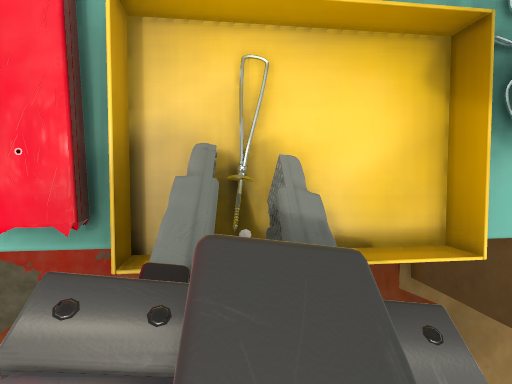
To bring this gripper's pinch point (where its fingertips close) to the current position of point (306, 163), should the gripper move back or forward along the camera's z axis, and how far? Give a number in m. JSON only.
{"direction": "forward", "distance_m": 0.026}

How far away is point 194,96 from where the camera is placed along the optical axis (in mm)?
174

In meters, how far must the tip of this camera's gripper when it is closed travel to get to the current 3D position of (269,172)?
0.027

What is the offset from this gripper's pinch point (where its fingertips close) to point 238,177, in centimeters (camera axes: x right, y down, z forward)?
(-0.3, 0.2, 0.7)

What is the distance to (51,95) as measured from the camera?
0.151 meters

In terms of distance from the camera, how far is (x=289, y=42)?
0.180m

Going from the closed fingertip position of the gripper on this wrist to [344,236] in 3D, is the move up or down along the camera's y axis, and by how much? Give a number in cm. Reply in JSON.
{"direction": "down", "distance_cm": 3.5}

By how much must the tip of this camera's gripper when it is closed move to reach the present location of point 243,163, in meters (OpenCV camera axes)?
(-0.001, -0.006, 0.014)

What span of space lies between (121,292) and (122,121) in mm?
112

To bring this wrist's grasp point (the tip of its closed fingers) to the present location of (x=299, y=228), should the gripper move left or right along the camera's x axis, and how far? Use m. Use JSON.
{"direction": "right", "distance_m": 0.021}

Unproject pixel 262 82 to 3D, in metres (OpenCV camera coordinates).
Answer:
(0.004, -0.060, 0.176)

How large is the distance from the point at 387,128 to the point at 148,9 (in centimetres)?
14.5

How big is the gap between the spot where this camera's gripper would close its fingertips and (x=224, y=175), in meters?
0.023

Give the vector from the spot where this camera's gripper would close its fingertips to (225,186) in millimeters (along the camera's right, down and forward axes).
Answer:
(-11, 6, 21)

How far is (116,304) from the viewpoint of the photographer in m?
0.065

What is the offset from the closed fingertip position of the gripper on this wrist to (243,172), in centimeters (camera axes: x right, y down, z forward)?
(-0.1, -0.1, 1.3)

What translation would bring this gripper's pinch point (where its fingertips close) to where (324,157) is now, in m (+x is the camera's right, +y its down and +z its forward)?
(0.046, -0.011, 0.028)

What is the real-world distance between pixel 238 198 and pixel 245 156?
2.3 centimetres

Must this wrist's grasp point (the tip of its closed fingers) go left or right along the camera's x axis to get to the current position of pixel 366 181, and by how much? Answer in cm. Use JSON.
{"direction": "right", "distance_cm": 7.1}

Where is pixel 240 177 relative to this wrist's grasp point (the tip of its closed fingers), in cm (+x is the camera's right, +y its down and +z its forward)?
(-0.2, 0.2, 0.7)
